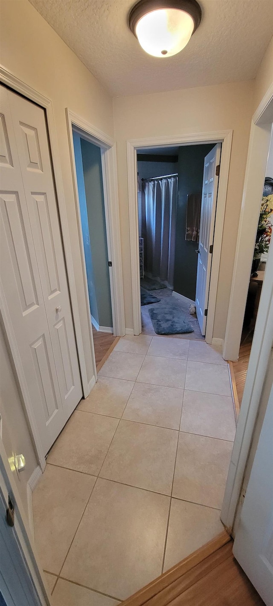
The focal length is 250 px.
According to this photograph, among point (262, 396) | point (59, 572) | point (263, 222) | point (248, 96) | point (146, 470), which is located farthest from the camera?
point (263, 222)

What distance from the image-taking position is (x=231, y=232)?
231cm

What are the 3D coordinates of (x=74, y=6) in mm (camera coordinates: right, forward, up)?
(-294, 1192, 1416)

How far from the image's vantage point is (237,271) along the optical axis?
215 centimetres

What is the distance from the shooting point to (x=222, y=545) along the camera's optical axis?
3.79 feet

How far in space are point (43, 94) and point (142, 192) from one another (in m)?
3.86

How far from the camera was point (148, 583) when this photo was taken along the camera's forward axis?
1058 millimetres

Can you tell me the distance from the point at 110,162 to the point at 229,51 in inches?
45.0

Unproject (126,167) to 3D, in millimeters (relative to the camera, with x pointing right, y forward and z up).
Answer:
(-95, 2371, 1286)

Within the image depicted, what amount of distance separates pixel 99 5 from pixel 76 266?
1.32m

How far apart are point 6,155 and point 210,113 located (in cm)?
177

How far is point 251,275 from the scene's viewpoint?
2689mm

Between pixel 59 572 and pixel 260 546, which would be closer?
pixel 260 546

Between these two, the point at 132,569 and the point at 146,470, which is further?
the point at 146,470

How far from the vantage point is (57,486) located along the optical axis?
142 centimetres

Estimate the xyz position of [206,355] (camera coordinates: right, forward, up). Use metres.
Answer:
(0.72, 2.56, -0.53)

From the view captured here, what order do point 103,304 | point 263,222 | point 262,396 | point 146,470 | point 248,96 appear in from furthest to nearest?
1. point 103,304
2. point 263,222
3. point 248,96
4. point 146,470
5. point 262,396

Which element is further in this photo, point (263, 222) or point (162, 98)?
point (263, 222)

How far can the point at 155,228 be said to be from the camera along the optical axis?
4727mm

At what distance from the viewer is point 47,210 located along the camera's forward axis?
1.41 meters

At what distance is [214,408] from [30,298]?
5.08ft

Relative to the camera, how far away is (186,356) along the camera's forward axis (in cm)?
255

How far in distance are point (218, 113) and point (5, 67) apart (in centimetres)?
168
